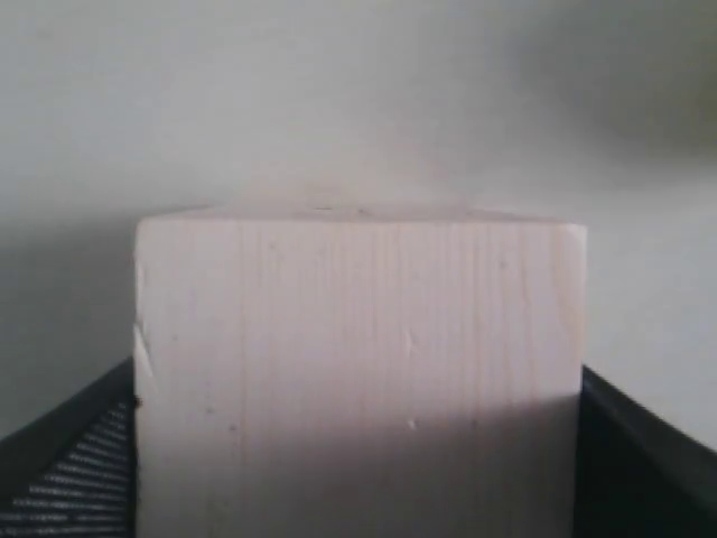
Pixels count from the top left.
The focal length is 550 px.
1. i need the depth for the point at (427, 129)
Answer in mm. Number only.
169
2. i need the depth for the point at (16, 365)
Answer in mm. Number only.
183
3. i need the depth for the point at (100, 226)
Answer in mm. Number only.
172
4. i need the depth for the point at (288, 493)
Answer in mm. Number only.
67
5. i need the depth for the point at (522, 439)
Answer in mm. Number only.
86
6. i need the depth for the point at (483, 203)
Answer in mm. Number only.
175
